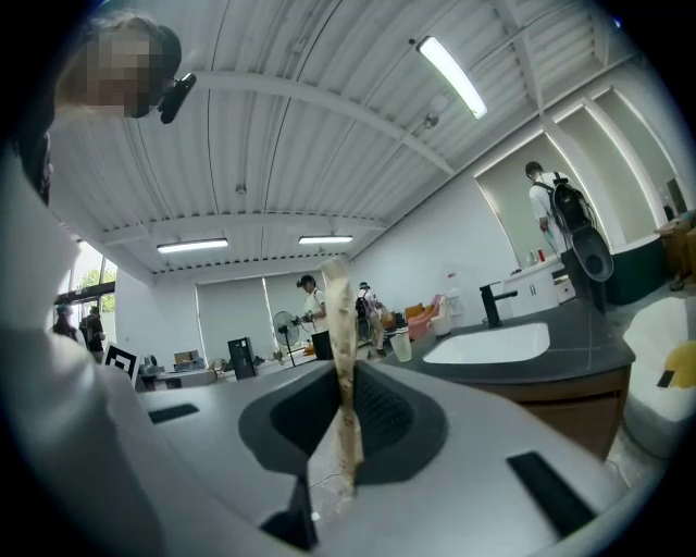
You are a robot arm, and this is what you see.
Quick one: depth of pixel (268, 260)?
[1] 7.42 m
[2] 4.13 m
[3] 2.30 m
2
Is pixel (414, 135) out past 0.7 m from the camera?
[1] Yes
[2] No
1
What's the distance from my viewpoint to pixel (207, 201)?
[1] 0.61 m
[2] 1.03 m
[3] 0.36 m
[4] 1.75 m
4
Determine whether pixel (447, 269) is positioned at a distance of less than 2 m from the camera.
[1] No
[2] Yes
1
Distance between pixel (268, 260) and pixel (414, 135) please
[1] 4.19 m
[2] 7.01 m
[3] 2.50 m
1
